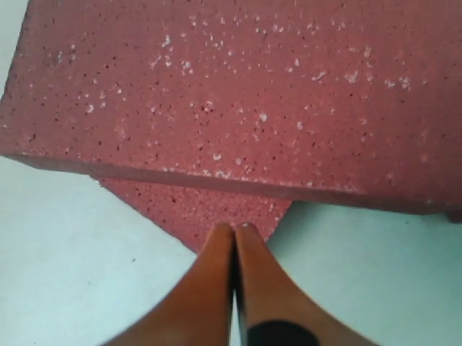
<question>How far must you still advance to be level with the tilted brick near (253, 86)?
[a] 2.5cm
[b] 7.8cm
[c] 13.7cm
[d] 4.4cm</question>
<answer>b</answer>
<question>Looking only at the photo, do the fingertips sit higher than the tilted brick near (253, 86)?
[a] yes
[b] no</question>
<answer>b</answer>
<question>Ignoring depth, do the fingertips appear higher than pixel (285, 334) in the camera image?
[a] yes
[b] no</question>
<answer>a</answer>
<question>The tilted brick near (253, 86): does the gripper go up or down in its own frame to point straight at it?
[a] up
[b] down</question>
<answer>a</answer>
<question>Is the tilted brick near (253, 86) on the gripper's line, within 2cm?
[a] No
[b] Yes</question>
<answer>a</answer>
